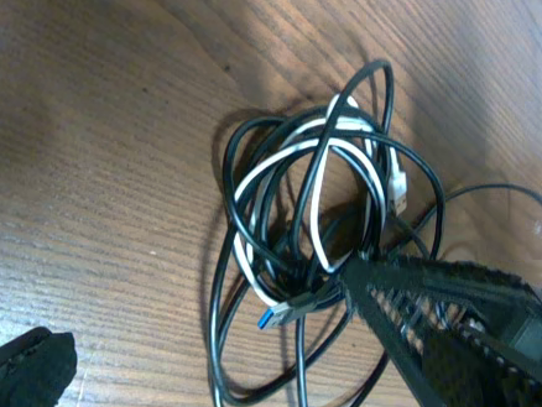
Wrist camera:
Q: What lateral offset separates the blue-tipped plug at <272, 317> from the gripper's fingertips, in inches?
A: Something like 0.5 in to the right.
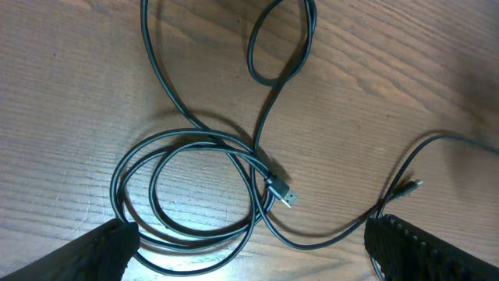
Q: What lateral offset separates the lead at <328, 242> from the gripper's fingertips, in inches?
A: Something like 3.2 in to the right.
